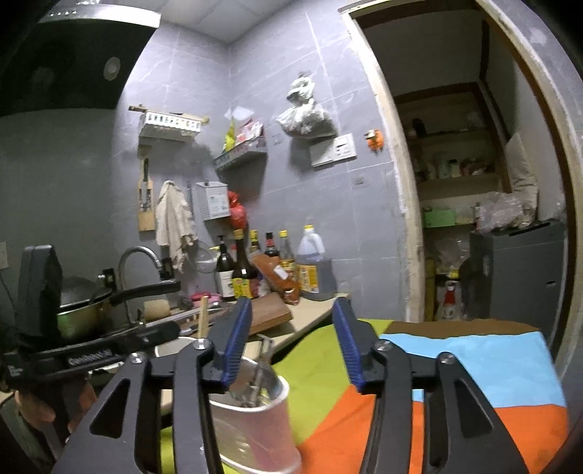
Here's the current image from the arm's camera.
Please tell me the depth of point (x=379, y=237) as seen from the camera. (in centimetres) roughly 67.7 cm
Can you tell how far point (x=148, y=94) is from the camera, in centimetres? roughly 68.1 cm
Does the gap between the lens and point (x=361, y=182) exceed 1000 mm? no
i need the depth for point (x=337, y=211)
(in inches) roughly 29.6 in
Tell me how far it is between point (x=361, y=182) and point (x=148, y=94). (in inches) roughly 38.5 in
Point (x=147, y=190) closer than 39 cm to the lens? no
